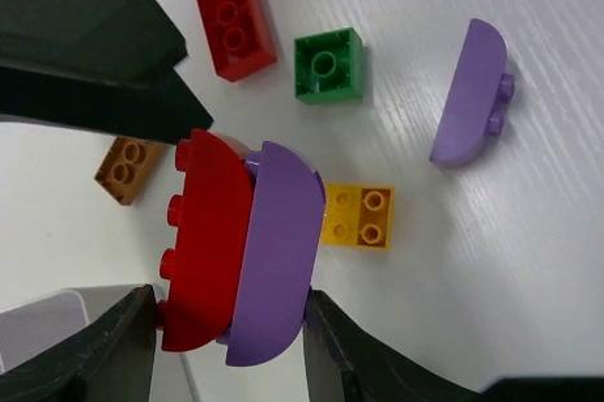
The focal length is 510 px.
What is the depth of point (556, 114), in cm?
23.1
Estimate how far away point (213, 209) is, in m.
0.14
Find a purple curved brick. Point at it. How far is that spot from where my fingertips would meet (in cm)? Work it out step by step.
Where the fingertips would meet: pixel (230, 304), depth: about 14.9 cm
Purple curved brick: pixel (481, 90), depth: about 21.8 cm
Forward = object depth - fingertip depth = 21.8 - 14.9 = 6.9 cm
Right of the fingertips: about 10.5 cm
Down from the fingertips: about -8.3 cm
Distance = sqrt(forward^2 + right^2 + down^2) = sqrt(6.9^2 + 10.5^2 + (-8.3)^2) = 15.1 cm
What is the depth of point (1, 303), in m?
0.41
